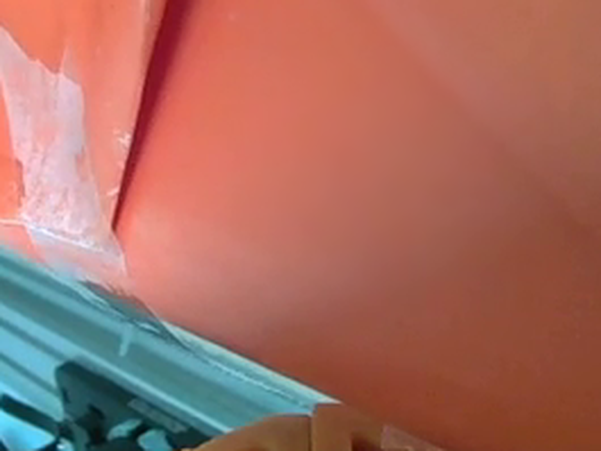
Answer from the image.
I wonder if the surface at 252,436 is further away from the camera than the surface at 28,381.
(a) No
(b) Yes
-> a
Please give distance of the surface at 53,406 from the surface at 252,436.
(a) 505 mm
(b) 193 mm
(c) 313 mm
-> a
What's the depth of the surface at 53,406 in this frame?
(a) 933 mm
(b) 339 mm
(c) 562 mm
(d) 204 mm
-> c
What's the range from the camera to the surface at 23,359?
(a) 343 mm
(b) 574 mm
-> b
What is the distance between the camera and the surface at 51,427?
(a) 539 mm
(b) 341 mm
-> a
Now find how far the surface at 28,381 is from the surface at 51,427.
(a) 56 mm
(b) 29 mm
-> a
